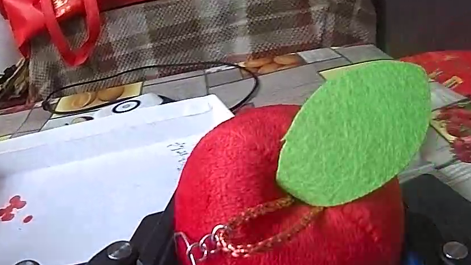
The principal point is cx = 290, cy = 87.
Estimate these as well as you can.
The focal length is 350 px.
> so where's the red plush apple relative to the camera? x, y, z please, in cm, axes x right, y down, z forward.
(0.1, 2.9, 7.5)
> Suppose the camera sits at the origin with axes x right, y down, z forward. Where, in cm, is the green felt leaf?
(1.5, 0.9, 7.5)
